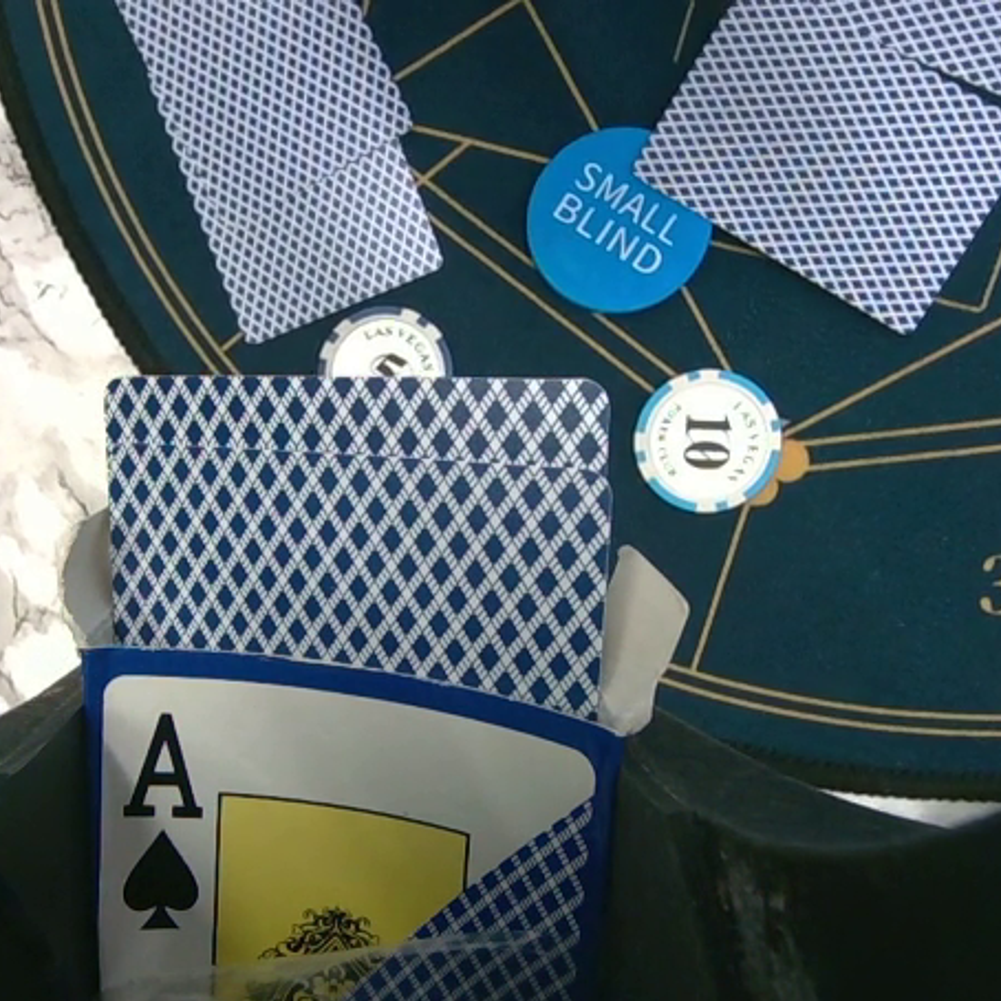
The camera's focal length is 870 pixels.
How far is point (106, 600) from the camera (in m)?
0.107
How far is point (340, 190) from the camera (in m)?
0.252
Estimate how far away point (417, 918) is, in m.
0.102
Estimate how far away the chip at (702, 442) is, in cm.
24.0
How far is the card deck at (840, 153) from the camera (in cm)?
23.6
